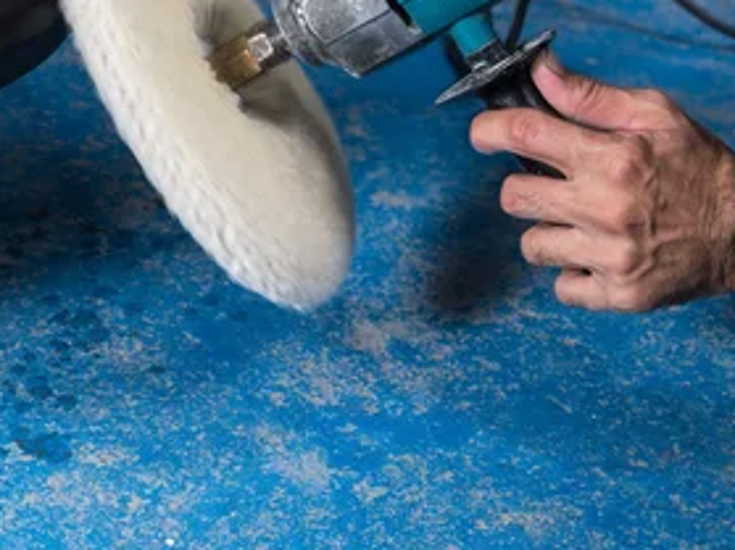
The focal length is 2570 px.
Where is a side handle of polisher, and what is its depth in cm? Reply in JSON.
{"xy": [499, 75], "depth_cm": 114.9}
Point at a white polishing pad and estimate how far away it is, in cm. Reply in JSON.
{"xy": [190, 114], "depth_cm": 111.9}
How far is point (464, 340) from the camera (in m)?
1.241
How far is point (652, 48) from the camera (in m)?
1.523
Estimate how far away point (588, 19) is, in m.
1.559
